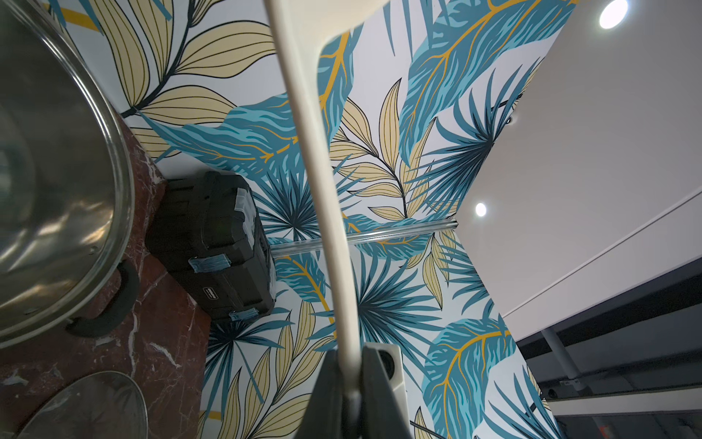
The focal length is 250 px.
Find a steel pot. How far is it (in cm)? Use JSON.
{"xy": [67, 183], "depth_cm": 26.9}
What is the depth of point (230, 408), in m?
0.671
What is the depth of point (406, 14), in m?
0.478
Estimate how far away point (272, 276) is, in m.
0.796
